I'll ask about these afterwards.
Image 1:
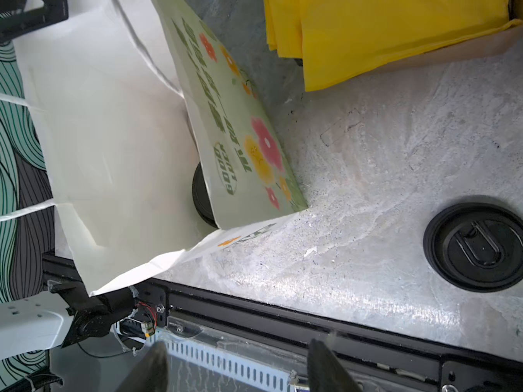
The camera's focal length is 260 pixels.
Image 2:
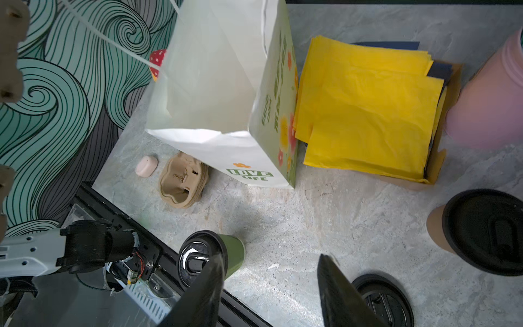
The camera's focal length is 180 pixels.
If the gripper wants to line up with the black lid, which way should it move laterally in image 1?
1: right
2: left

1: right

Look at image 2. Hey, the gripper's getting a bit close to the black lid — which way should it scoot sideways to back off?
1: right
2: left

2: left

